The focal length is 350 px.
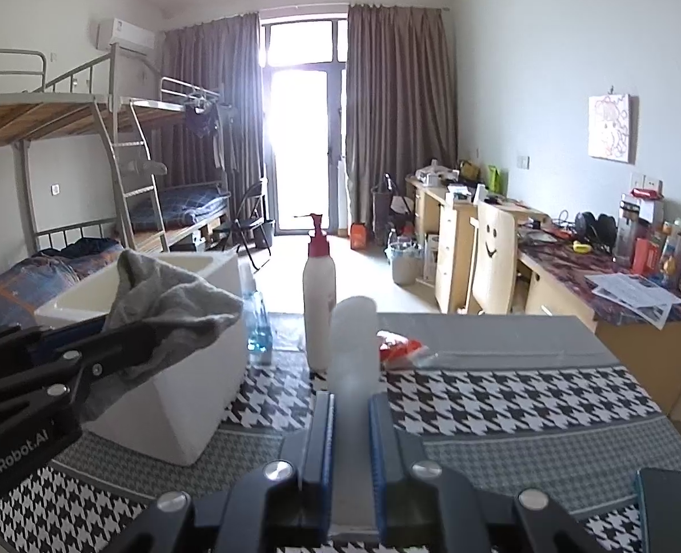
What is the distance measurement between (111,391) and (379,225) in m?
3.33

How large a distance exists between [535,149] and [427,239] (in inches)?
42.63

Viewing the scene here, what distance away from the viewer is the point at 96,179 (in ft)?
8.50

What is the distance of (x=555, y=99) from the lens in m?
1.48

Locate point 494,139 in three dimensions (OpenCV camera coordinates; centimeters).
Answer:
(119.8, -111.3, 244.2)

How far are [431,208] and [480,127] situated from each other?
0.96m

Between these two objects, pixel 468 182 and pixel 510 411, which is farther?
pixel 468 182

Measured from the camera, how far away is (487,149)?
262.6 centimetres

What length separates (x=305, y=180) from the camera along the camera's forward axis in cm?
384.1

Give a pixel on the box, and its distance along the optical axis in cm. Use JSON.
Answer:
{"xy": [191, 416], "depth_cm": 28.3}

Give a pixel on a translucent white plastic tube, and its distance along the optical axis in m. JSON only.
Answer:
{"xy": [353, 347], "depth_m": 0.131}

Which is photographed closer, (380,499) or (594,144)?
(380,499)

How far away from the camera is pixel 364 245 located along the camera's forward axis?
3484 millimetres

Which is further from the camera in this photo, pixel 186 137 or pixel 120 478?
pixel 186 137

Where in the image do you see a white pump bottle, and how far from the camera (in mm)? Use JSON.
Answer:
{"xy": [319, 296], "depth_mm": 404}

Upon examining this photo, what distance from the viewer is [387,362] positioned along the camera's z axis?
428 mm

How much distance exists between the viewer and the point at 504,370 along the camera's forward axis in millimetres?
422

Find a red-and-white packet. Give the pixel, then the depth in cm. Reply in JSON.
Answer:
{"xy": [399, 350], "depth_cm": 43.5}

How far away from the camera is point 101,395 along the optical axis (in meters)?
0.13

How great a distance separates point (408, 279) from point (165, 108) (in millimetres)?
2305

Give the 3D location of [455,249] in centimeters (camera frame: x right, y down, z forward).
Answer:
(61.7, -15.1, 181.9)

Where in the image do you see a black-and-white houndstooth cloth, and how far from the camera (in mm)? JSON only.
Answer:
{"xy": [522, 410], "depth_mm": 345}

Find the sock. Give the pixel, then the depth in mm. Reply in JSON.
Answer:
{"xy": [168, 296], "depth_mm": 157}
